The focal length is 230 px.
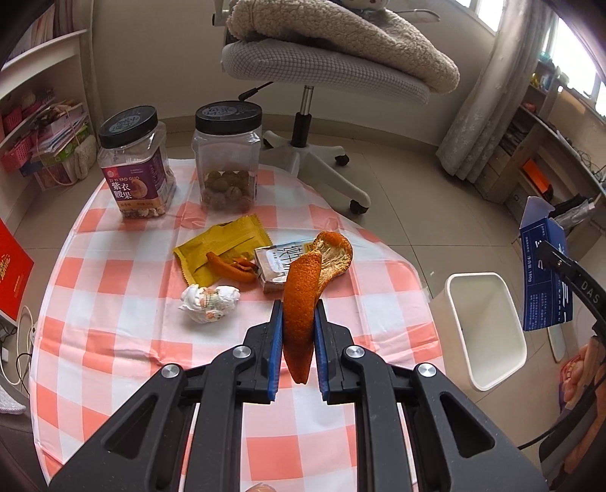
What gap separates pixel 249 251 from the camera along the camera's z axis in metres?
0.309

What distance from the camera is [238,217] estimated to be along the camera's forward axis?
357mm

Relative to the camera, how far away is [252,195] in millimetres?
363

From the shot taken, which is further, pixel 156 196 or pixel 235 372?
pixel 156 196

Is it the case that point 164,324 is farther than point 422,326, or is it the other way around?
point 422,326

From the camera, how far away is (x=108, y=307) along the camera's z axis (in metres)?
0.233

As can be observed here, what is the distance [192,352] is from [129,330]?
0.093 m

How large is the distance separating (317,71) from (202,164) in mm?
238

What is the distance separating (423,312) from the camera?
1.011ft

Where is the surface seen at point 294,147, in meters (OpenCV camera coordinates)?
(-0.012, -0.336, 0.708)

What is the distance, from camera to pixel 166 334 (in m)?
0.234

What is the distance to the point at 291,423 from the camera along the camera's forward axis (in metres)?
0.202

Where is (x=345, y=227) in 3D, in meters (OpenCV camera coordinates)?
(0.079, -0.038, 0.381)

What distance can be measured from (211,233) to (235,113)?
0.168 m

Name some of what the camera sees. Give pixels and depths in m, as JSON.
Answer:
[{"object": "yellow foil snack wrapper", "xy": [224, 246], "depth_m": 0.300}, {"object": "orange-and-white checked cloth", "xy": [114, 295], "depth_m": 0.245}, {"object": "flat brown-and-pale-blue snack packet", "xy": [277, 265], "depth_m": 0.282}, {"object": "purple-labelled nut jar", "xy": [135, 167], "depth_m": 0.245}, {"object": "crumpled white paper wad", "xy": [210, 303], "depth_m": 0.240}]

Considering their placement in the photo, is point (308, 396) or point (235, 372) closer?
point (235, 372)

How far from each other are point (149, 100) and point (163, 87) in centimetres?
10.2

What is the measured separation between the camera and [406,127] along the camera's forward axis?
115.0cm
